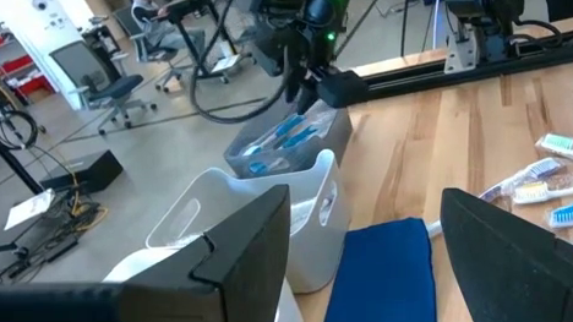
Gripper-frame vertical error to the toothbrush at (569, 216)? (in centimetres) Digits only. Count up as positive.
-13.0

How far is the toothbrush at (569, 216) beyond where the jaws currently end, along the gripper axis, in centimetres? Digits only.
20.3

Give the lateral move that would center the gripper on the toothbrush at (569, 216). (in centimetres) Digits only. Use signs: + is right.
19.9

